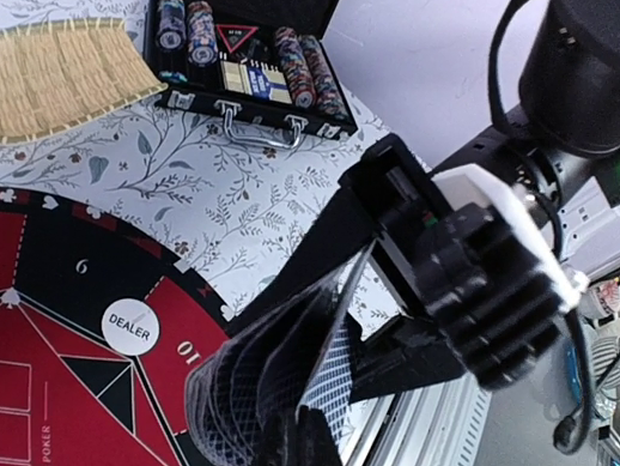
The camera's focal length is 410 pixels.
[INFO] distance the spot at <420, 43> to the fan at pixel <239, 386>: 26.4 inches
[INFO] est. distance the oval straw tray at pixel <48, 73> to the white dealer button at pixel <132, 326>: 11.2 inches
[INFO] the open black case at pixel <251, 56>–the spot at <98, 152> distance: 11.4 inches
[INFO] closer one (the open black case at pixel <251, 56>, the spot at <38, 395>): The spot at <38, 395>
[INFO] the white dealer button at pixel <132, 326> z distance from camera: 11.8 inches
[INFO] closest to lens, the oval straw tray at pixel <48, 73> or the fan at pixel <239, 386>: The fan
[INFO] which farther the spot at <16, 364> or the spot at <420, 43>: The spot at <420, 43>
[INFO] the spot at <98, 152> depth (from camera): 14.1 inches
